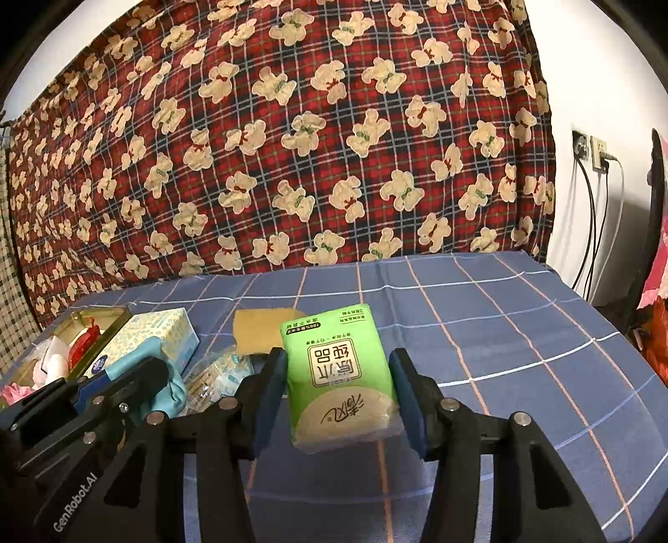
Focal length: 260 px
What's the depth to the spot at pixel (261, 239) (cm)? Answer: Around 44.8 cm.
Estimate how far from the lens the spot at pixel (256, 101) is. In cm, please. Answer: It's 32.0 cm away.
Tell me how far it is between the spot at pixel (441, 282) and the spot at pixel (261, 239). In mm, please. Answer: Around 315 mm.
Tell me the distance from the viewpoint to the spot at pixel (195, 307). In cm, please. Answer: Its depth is about 36.5 cm.
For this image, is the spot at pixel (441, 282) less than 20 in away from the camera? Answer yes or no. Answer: yes
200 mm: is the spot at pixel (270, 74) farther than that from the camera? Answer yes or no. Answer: yes
